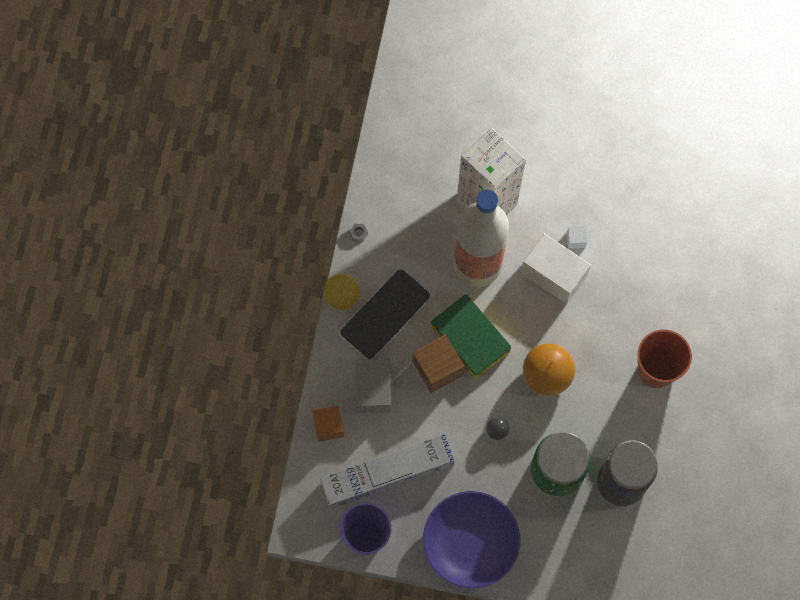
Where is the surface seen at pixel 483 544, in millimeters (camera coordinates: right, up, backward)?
(126, -369, -2704)

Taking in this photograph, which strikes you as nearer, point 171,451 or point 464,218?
point 464,218

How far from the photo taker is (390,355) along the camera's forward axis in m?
2.79

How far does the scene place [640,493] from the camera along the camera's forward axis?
2.63 metres

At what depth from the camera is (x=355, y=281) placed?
2783 mm

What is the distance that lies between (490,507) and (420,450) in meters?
0.14

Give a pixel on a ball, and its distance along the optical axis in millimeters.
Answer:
(497, 428), 2723 millimeters

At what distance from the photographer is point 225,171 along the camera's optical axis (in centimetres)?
355.3

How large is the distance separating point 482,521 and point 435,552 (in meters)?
0.09

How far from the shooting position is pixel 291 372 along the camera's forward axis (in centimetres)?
343.7

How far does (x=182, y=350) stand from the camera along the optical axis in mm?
3448

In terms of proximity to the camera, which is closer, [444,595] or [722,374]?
[722,374]

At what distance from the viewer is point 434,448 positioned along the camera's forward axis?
8.899 ft

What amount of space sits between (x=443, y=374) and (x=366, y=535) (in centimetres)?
26.9

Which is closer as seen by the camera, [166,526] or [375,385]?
[375,385]

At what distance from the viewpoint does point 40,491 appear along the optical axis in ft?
11.05

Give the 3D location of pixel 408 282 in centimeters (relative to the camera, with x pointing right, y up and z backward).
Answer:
(1.3, 2.7, -281.7)

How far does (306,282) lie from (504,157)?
0.90m
